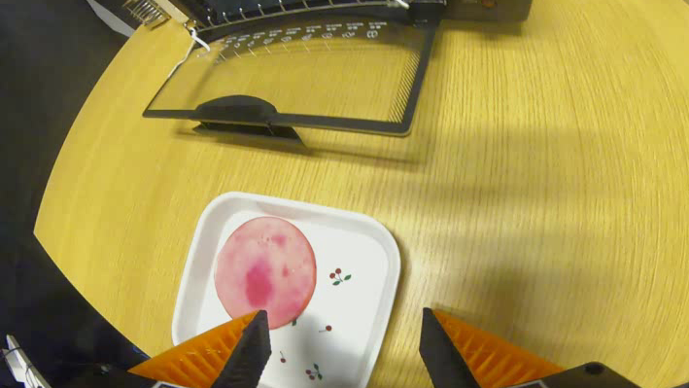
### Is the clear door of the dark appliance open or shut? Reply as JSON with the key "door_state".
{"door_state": "open"}

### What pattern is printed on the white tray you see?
The tray is printed with small red cherries and green leaves.

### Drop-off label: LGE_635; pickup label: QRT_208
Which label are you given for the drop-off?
The drop-off label is LGE_635.

### Which is closer to the camera if you compare the spot at pixel (266, 164) and the white square plate at pixel (352, 299)?
The white square plate at pixel (352, 299)

### Quick sanity check: the point at pixel (264, 270) more than 10 cm out from the camera?
Yes

### Distance of the round wooden table at pixel (546, 154) from the lens (cm)?
About 15.9 cm

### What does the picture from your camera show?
Your gripper's orange and black fingers are over a wooden table, with a white tray holding a round pink item, and a dark appliance with its clear door open behind it.

### Which has the larger depth value, the spot at pixel (211, 208) or the spot at pixel (548, 154)?
The spot at pixel (211, 208)

